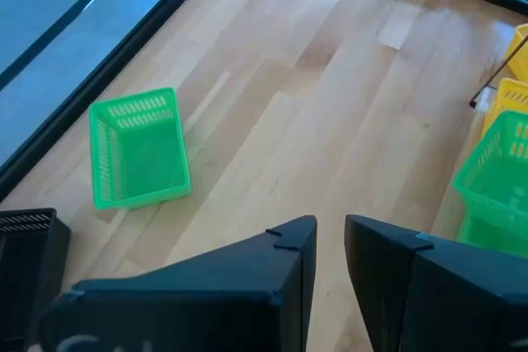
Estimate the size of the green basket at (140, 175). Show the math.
True span ≈ 11.4 cm
Opposite edges: (91, 157), (181, 141)
Span in pixels = √((181 − 91)² + (157 − 141)²) = 91 px
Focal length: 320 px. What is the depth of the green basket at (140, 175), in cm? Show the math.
Distance from the camera = focal length × true span ÷ span in pixels = 320 × 11.4 ÷ 91 = 40.1 cm
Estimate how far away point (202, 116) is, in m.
0.477
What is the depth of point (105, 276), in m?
0.390
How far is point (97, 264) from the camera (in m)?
0.394
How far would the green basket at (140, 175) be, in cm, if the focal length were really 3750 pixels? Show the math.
Distance from the camera = focal length × true span ÷ span in pixels = 3750 × 11.4 ÷ 91 = 469.8 cm
